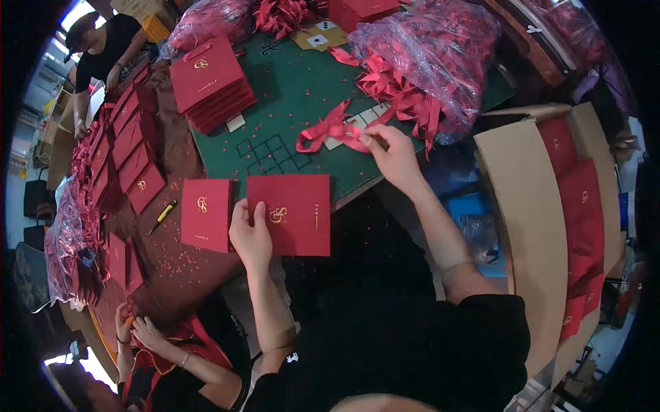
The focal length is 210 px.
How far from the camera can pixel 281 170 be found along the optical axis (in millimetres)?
377

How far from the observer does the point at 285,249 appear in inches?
14.27

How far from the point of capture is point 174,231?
1.264ft

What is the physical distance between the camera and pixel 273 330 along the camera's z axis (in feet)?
1.058

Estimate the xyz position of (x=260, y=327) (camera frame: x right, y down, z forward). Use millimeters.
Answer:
(-128, 222, 329)

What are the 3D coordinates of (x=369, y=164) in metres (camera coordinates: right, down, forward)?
(0.073, -0.078, 0.379)

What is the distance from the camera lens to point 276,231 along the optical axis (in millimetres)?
359

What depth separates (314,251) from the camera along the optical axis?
0.357 metres

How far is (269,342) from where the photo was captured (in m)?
0.319

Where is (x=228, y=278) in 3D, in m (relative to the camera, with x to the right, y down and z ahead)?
(-0.215, 0.153, 0.393)

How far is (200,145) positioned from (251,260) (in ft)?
0.946

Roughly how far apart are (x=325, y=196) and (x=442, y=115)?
28.7 centimetres

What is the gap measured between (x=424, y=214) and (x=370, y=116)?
21.4 cm

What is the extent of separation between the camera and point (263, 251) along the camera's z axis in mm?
309

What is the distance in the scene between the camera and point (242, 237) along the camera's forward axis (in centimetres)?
30.1
